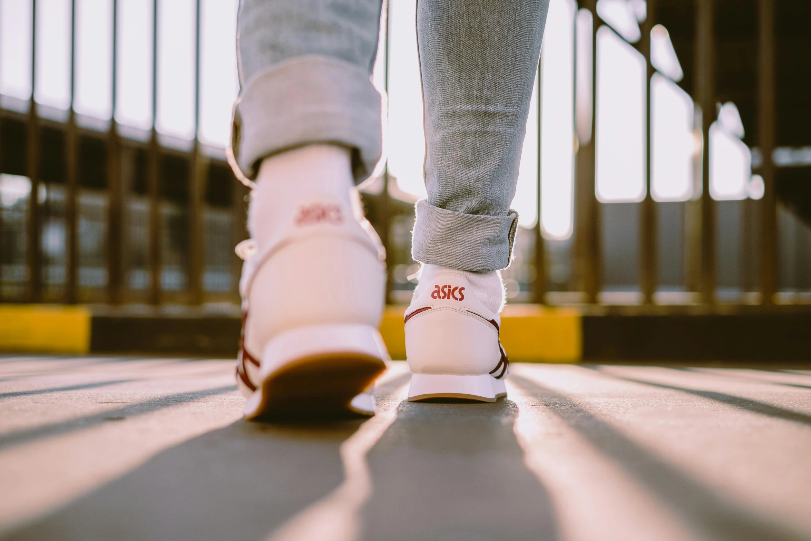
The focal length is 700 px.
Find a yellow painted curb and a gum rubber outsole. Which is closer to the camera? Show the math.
Yellow painted curb: at (517, 333), depth ~ 136.6 cm
Gum rubber outsole: at (316, 387), depth ~ 49.2 cm
Depths: 49.2 < 136.6
Closer to the camera: gum rubber outsole
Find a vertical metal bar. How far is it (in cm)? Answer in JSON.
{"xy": [538, 206], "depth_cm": 154.7}
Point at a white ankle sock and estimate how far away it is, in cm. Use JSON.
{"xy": [297, 182], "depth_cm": 51.6}
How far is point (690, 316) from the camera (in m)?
1.288
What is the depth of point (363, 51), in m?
0.544
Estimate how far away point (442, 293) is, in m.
0.661
